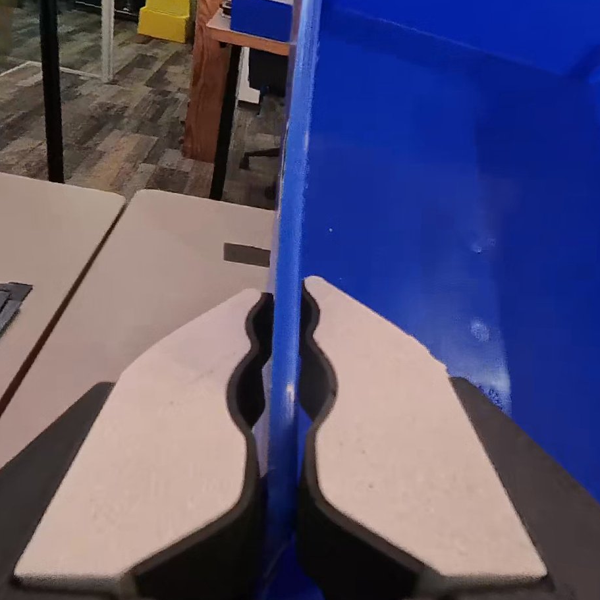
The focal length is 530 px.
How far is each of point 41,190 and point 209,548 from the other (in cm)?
78.2

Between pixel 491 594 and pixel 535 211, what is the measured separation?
237 millimetres

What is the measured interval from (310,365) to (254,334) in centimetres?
1.5

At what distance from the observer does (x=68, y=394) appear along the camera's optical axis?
425 millimetres

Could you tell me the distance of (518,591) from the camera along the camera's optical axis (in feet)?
0.20

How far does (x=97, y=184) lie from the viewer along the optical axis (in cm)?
244.7

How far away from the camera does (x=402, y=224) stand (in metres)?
0.24

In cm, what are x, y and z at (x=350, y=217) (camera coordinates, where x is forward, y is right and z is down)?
(23.5, 2.1, -3.5)

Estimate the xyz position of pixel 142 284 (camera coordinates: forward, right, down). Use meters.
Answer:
(0.580, -0.174, -0.016)

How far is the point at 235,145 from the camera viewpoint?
334.4cm

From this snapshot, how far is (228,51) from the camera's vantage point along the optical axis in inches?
105.67

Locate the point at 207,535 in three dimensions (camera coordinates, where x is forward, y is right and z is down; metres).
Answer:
(0.065, -0.012, 0.030)

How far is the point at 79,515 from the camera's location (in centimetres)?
6.7

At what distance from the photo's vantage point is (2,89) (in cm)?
331.4

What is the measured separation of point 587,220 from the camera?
27.1 centimetres

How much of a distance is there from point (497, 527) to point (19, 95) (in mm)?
3876
